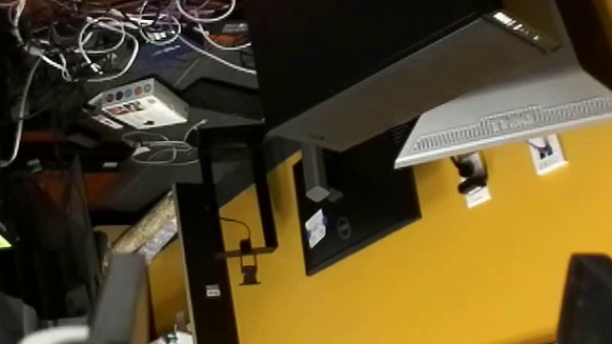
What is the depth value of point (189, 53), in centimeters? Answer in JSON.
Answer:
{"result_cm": 179.1}
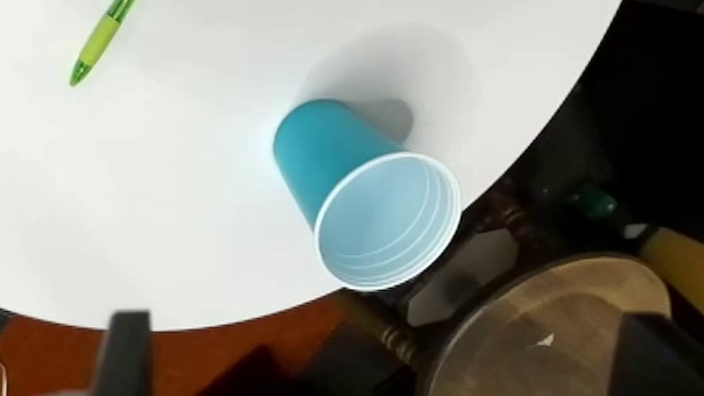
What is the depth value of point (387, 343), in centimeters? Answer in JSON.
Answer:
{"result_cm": 105.9}
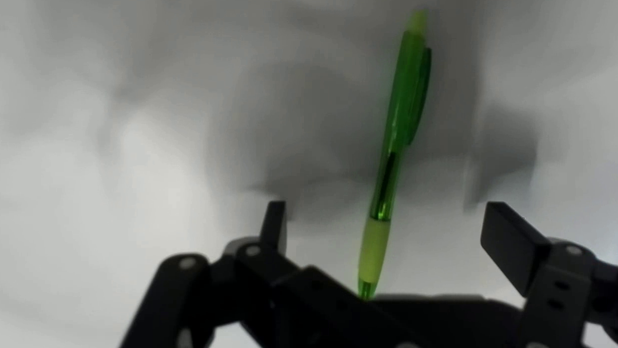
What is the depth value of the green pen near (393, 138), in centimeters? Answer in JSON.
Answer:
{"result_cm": 15.6}
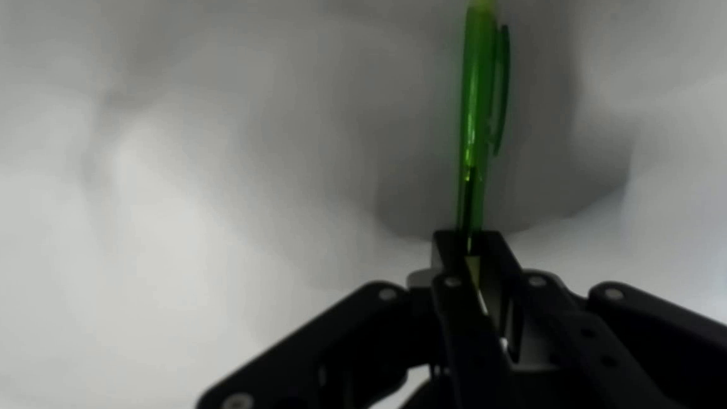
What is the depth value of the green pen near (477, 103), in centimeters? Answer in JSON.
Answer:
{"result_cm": 14.8}
